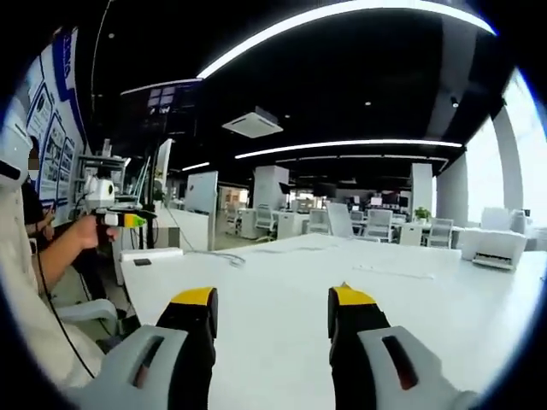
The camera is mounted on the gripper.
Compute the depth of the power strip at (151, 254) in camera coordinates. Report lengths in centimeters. Roughly 45.5 cm from the viewpoint.
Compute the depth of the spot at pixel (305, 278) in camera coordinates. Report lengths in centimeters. Roughly 45.6 cm from the viewpoint.
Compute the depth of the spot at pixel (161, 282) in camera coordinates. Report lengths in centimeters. Roughly 32.2 cm from the viewpoint.
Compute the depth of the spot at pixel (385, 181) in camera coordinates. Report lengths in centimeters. Roughly 463.8 cm from the viewpoint.
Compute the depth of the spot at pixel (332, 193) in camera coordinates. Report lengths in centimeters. Roughly 425.0 cm from the viewpoint.
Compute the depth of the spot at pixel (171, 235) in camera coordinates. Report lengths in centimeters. Roughly 195.6 cm from the viewpoint.
